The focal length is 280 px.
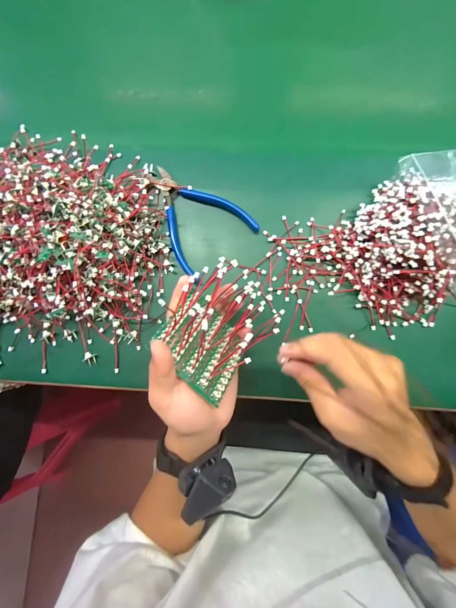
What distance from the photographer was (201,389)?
250 mm

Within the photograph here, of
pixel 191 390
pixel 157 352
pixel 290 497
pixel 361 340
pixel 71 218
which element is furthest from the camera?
pixel 290 497

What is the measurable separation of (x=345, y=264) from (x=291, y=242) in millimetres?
66

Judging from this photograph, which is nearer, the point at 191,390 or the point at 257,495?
the point at 191,390

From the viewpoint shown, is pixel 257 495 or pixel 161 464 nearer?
pixel 161 464

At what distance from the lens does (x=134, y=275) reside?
1.055 feet

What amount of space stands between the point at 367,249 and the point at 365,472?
0.222m

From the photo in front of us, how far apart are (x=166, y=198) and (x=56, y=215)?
0.120 m

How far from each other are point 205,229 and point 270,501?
0.366 meters

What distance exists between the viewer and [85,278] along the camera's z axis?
292 millimetres

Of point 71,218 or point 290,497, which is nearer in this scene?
point 71,218

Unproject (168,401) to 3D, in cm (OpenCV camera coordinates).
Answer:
(-4.9, 8.1, 23.0)

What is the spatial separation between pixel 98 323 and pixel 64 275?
0.065 m

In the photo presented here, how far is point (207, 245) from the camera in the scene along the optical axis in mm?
337

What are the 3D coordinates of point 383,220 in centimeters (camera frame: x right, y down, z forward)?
(16.2, -8.7, 28.6)

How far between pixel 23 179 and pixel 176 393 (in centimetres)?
29.0

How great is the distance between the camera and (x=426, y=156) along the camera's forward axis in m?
0.287

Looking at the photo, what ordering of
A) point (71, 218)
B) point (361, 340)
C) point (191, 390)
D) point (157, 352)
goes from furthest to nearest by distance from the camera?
1. point (361, 340)
2. point (71, 218)
3. point (191, 390)
4. point (157, 352)

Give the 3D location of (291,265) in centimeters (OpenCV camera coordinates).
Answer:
(7.4, -4.5, 32.3)

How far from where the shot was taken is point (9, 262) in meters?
0.304

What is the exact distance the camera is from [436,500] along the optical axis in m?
0.215

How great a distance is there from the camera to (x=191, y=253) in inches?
13.30

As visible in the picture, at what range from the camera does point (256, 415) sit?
0.458m
